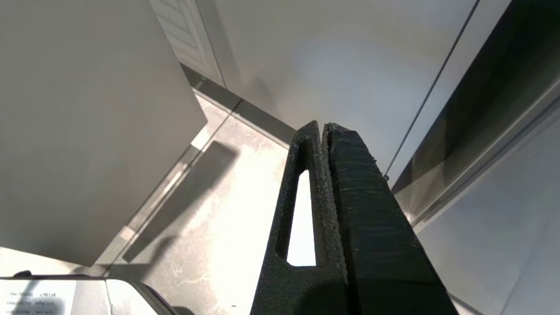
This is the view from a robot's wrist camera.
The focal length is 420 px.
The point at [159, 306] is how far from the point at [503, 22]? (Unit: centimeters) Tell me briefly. I get 44.8 cm.
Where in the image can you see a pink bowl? I'd need a view that shows the pink bowl, and this one doesn't.
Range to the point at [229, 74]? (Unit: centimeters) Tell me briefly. Around 67.7 cm.
